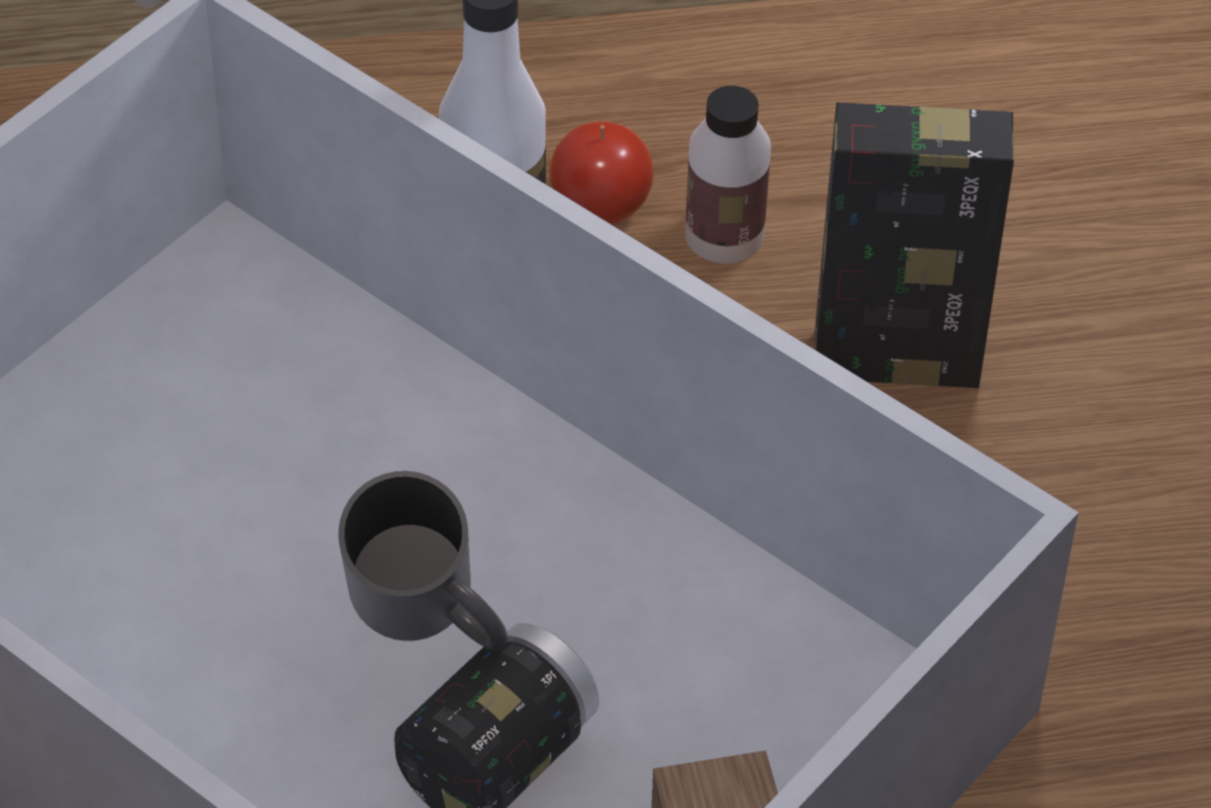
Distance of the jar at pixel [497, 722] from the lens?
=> approx. 1.69 m
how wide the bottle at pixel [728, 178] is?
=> approx. 0.05 m
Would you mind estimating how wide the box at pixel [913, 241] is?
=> approx. 0.10 m
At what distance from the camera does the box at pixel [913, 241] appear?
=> approx. 1.84 m
